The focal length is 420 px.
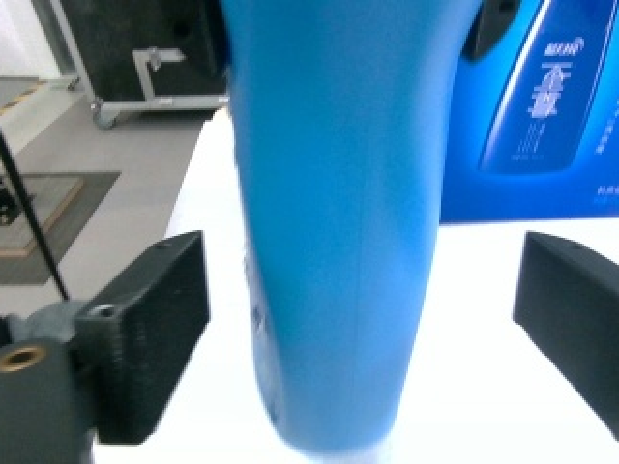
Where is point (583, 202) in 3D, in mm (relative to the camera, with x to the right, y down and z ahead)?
(208, -23, 311)

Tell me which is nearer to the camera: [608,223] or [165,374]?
[165,374]

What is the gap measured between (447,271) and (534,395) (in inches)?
3.73

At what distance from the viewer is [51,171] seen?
1.756 meters

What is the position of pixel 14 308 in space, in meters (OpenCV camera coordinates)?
(-0.788, 0.204, 1.141)

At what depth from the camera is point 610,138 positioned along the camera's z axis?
27.6 centimetres

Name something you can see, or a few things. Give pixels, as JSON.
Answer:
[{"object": "bottle", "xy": [339, 194]}]

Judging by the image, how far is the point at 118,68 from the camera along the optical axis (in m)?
1.872

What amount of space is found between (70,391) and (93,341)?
11 millimetres

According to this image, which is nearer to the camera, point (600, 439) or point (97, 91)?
point (600, 439)

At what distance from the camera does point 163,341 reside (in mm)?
77

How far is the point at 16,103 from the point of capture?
7.693 feet

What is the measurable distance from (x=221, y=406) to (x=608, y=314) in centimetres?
19.1

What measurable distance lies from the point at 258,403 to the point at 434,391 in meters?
0.092

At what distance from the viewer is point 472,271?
284 millimetres

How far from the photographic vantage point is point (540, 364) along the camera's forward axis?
22.8cm

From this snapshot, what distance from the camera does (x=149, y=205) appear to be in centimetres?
153.6

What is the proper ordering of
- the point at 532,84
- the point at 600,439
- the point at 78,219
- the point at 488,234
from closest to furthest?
1. the point at 600,439
2. the point at 532,84
3. the point at 488,234
4. the point at 78,219
